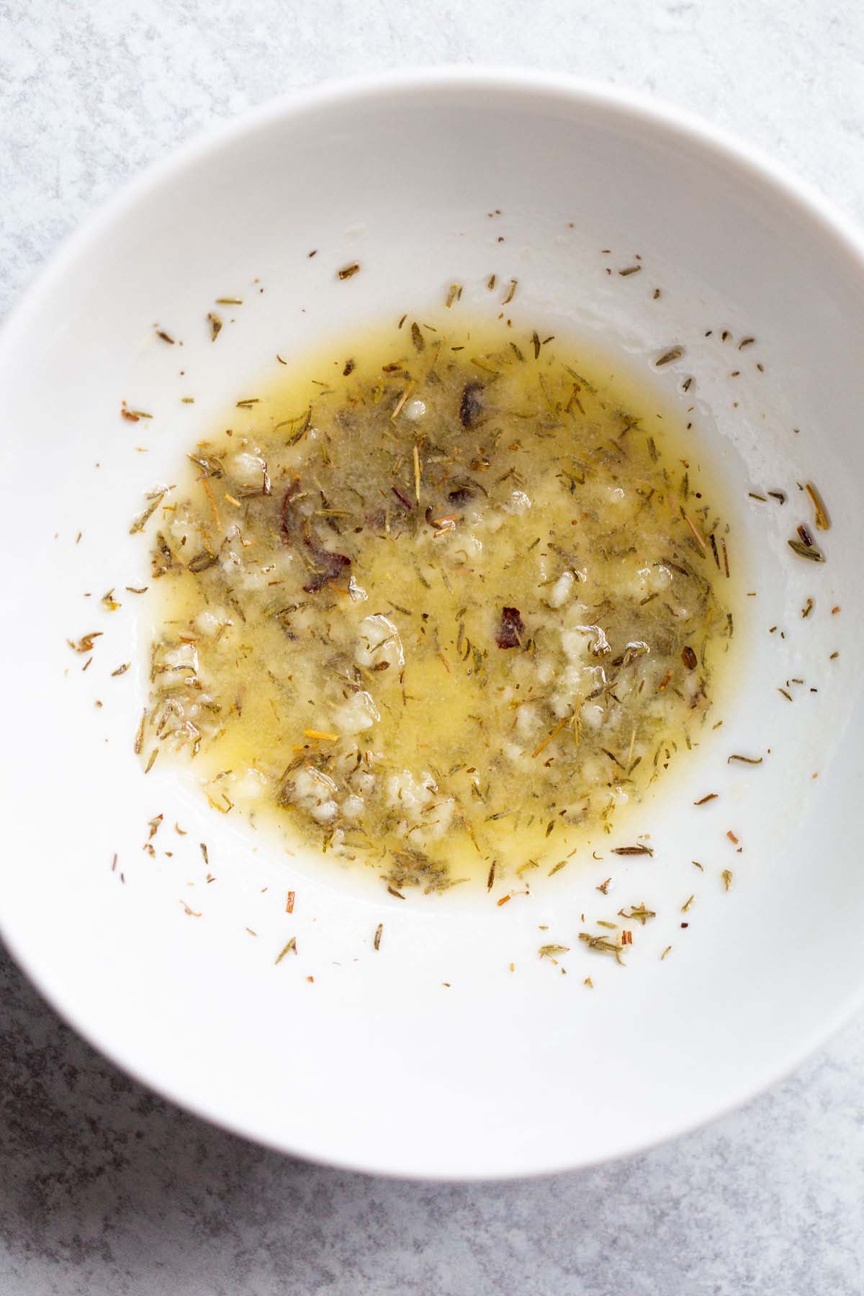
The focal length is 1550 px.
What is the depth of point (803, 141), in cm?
17.9
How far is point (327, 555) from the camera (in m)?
0.190
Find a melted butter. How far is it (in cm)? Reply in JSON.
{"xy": [443, 602], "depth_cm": 19.2}
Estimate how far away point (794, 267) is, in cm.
16.7
